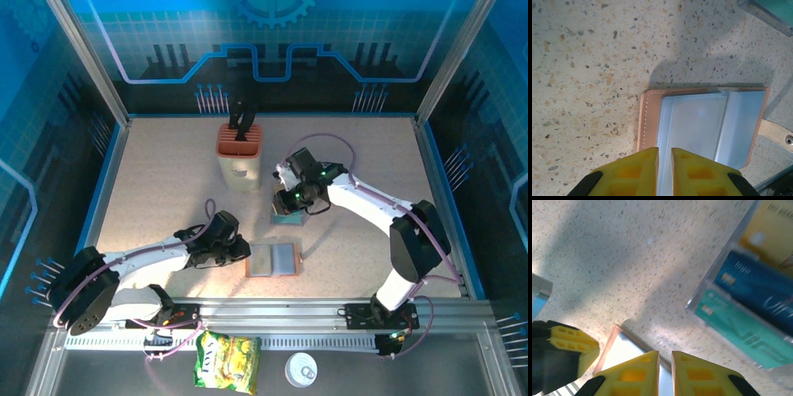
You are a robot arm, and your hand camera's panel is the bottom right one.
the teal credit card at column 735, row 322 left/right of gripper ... Right.
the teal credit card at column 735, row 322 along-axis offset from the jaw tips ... 1.9 inches.
